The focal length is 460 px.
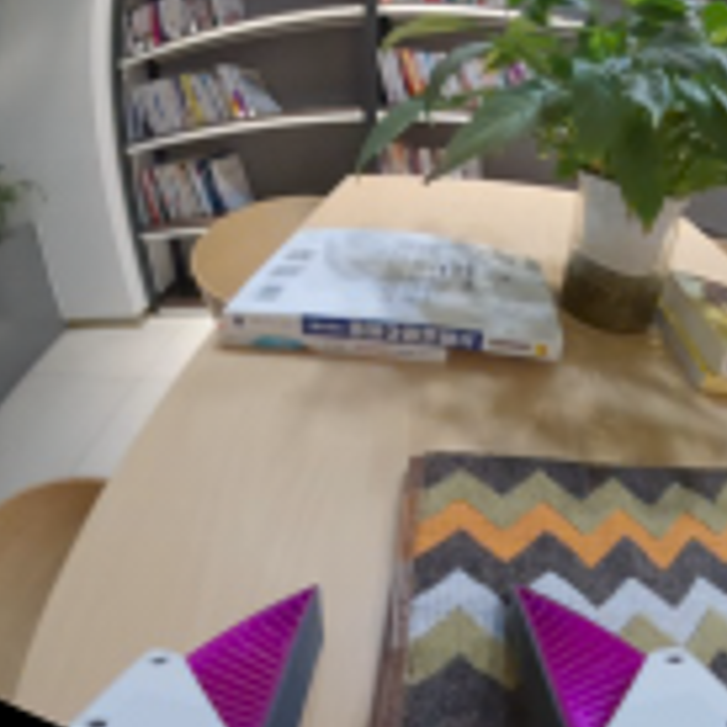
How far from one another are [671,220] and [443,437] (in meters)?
0.268

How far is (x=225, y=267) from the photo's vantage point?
0.674 metres

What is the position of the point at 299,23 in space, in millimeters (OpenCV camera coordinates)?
(-276, -1291, 1378)

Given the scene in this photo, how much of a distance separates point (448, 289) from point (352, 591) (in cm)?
24.5

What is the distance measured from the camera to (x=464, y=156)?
28.4 cm

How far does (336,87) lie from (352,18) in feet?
1.131

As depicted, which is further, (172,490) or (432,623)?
(172,490)

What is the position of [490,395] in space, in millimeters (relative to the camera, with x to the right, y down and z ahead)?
(86, 21, 306)

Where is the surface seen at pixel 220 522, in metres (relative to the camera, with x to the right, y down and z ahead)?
(-0.080, 0.084, 0.234)

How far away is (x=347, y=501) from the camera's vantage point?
0.242 metres

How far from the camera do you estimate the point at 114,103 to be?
1.483 metres

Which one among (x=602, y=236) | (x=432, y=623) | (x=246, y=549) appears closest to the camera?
(x=432, y=623)

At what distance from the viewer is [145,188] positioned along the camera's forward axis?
6.076 feet

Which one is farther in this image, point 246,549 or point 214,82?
point 214,82

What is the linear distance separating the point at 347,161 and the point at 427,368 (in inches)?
68.60

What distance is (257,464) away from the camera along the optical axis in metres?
0.268

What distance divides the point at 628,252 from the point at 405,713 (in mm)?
361

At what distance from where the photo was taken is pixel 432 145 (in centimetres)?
170.3

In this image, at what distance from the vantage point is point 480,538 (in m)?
0.200

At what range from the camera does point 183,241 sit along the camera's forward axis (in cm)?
223.8

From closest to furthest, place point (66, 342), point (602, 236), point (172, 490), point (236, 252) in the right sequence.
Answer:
point (172, 490) < point (602, 236) < point (236, 252) < point (66, 342)

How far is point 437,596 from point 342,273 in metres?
0.283
